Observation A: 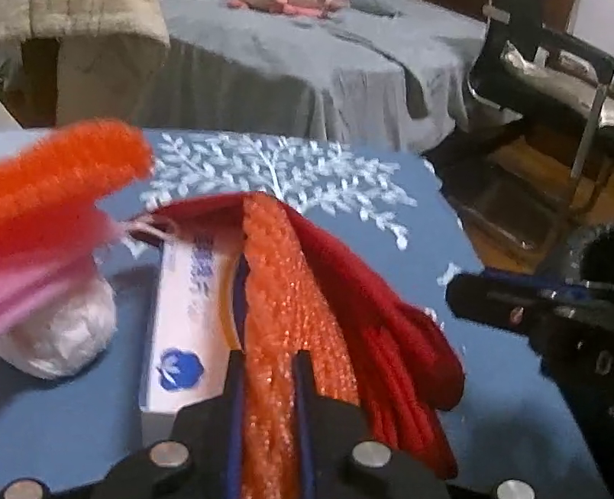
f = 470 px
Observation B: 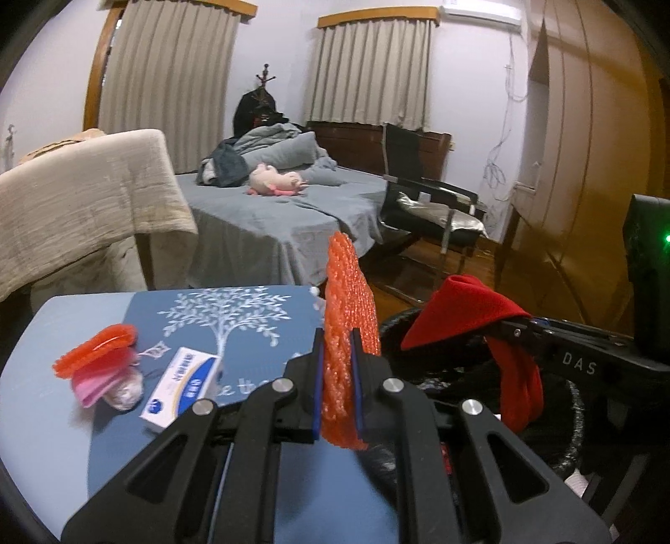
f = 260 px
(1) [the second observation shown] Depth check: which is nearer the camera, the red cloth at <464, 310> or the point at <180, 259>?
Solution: the red cloth at <464, 310>
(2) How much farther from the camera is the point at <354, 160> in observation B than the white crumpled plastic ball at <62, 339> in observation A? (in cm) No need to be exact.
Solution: 256 cm
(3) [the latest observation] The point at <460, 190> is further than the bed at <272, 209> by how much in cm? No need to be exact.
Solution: 48 cm
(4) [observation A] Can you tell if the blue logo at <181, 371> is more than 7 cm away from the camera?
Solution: yes
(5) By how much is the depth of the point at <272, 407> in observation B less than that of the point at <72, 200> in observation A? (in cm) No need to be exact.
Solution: 7 cm
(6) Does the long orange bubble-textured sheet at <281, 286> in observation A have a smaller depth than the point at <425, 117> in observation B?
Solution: yes
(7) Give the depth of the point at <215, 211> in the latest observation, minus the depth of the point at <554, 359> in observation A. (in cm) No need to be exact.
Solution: 91 cm
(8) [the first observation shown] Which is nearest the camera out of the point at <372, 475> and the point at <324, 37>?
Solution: the point at <372, 475>
